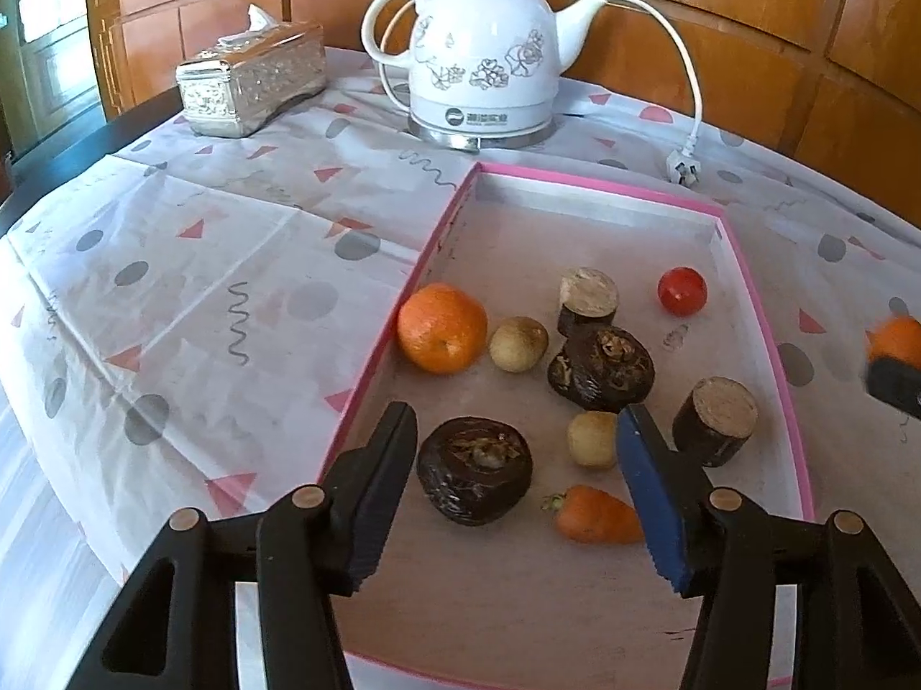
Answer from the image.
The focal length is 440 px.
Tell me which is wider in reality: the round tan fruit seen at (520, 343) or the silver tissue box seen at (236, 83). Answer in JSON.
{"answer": "silver tissue box"}
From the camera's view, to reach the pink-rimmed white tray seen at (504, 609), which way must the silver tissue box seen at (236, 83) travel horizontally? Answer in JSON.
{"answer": "right"}
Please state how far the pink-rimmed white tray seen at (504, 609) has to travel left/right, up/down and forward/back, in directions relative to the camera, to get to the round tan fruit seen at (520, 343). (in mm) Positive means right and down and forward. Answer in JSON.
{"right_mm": 6, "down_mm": -91, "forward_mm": 67}
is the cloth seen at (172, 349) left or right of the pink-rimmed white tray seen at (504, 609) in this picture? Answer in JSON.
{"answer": "left"}
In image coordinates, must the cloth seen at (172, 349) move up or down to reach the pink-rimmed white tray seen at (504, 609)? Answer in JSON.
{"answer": "down"}
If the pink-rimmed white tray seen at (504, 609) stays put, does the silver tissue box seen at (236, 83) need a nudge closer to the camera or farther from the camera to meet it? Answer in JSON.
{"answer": "closer"}
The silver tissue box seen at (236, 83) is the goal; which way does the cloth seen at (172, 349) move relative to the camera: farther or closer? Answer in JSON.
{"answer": "farther"}
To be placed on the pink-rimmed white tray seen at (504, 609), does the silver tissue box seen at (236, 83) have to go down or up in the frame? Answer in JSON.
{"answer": "down"}
